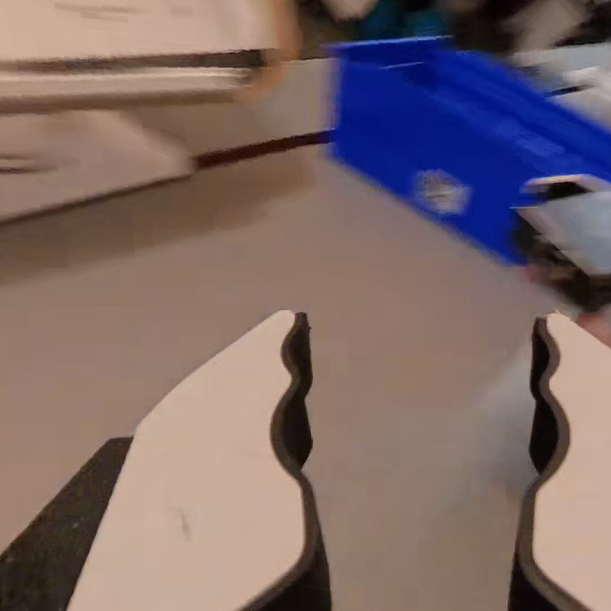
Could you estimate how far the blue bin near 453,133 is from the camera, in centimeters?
52.9 cm.

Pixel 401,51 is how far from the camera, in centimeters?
66.6 cm.

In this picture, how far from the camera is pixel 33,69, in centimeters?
37.7 cm.

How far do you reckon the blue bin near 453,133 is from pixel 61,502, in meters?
0.503 m.

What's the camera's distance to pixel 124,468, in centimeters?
9.0 cm.

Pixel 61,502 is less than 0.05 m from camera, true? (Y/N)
N.

